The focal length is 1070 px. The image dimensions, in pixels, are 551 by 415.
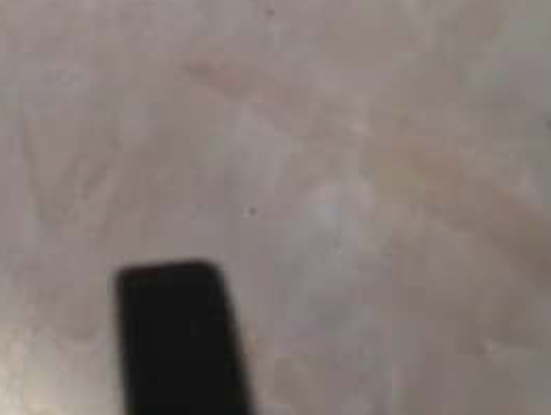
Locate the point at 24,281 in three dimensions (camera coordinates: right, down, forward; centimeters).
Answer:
(-7.7, 2.3, 31.9)

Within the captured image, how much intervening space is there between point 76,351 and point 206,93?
81 millimetres

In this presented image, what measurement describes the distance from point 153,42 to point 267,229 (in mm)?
77

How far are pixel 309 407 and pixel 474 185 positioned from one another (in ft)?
0.206

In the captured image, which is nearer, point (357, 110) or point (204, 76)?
point (357, 110)

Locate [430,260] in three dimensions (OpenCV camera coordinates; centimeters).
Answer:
(3.4, 1.2, 23.4)

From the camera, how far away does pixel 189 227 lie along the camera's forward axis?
28.2cm

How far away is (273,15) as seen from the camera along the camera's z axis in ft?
0.921

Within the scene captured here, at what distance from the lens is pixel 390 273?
0.239 metres

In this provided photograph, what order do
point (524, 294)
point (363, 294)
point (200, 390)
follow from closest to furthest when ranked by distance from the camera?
point (200, 390) < point (524, 294) < point (363, 294)

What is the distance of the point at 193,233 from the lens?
280 mm

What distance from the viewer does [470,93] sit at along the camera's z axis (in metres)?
0.238

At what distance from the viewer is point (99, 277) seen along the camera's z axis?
11.74 inches

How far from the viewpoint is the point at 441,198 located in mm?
236

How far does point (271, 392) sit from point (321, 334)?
19 millimetres

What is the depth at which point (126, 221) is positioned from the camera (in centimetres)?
29.7

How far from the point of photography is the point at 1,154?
34.3 cm

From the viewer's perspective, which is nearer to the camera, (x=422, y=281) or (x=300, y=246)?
(x=422, y=281)

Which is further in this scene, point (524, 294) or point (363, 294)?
point (363, 294)

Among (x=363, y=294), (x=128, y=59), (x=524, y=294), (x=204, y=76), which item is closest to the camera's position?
(x=524, y=294)

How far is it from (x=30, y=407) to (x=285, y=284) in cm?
9.6

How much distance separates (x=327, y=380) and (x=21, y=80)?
0.162 meters

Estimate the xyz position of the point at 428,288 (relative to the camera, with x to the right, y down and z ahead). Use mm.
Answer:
(33, 17, 232)
